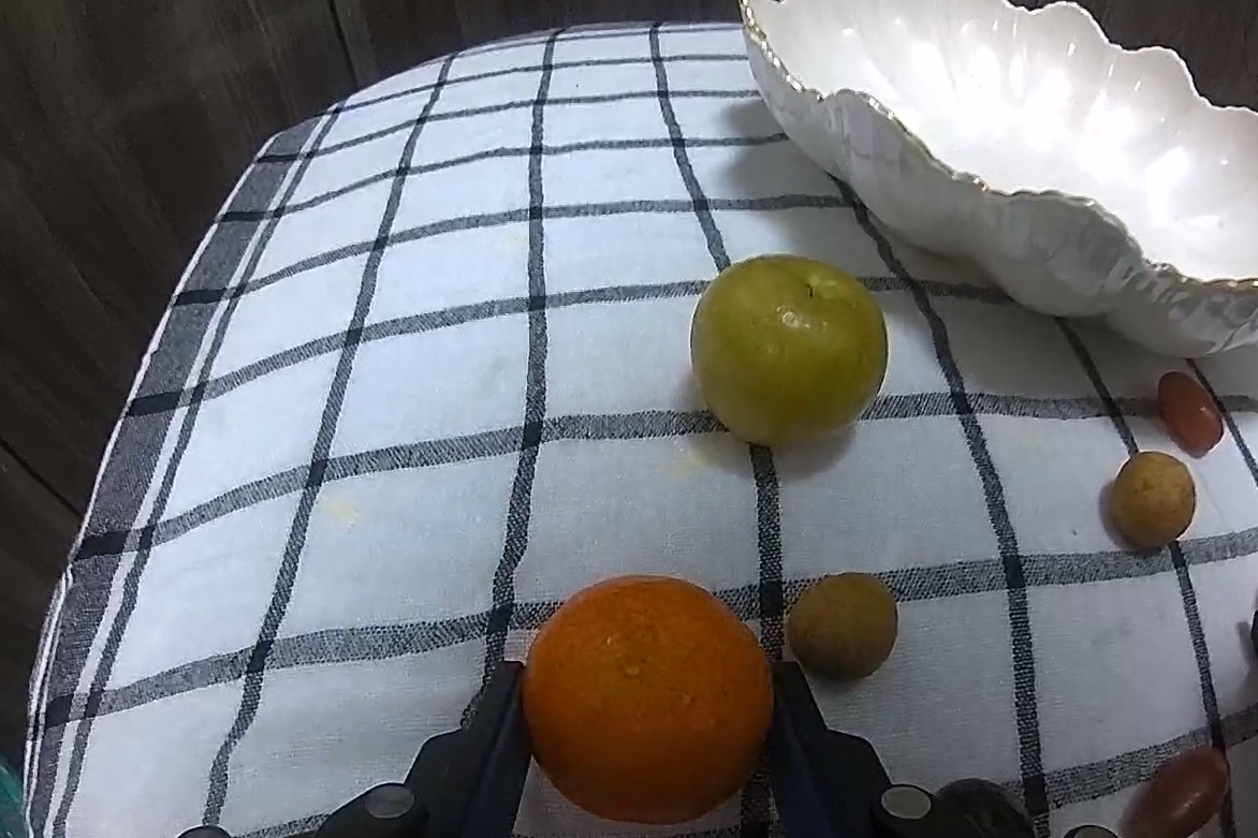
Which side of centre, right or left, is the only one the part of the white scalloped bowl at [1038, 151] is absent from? left
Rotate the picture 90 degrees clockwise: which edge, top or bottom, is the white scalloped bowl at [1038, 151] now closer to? bottom
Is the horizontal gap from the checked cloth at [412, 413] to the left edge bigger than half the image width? no
